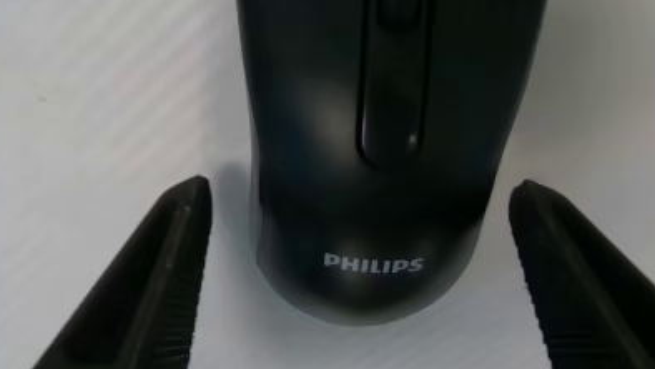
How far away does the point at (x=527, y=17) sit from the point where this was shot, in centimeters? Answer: Roughly 9.7 centimeters
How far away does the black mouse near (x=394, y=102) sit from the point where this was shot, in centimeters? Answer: Roughly 9.6 centimeters
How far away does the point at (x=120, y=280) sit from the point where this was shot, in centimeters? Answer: Roughly 9.0 centimeters
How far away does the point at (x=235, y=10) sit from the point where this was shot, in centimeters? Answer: Roughly 12.3 centimeters
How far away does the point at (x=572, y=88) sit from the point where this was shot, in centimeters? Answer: Roughly 13.1 centimeters
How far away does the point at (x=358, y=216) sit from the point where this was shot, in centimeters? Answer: Roughly 10.3 centimeters
